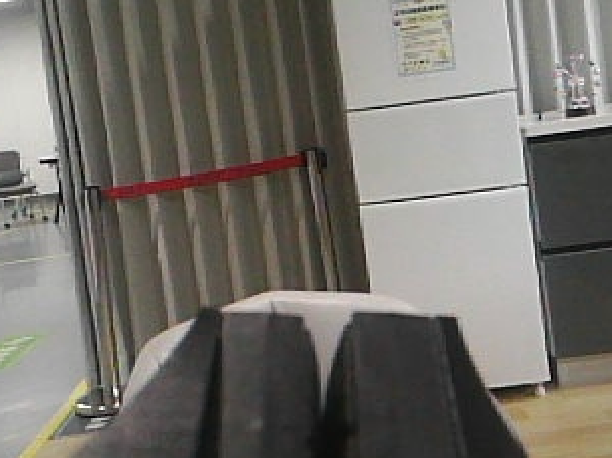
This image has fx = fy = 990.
Depth order question: does point (x=245, y=440) come after point (x=505, y=122) going away from the camera? Return a boolean. false
Distance, point (x=453, y=245) to point (x=245, y=440) in centimeters? Round it. 317 cm
What depth would a depth sensor at the camera report for point (x=453, y=245) in centimeters? Round it. 323 cm
Estimate the camera's range to point (x=261, y=354). (in centimeters) Round it. 11 cm
How far does point (x=207, y=420) lie from the point of view of this shot in centimeters? Round it. 9 cm
Estimate the distance that separates point (x=207, y=420) and point (x=505, y=122). (in centimeters) Round it. 315 cm
What is the distance between point (x=261, y=354) and point (x=433, y=358), measured point to point in centimeters? Round it. 2 cm
Depth of point (x=433, y=358) from the viewer in centimeters? Round it. 10 cm
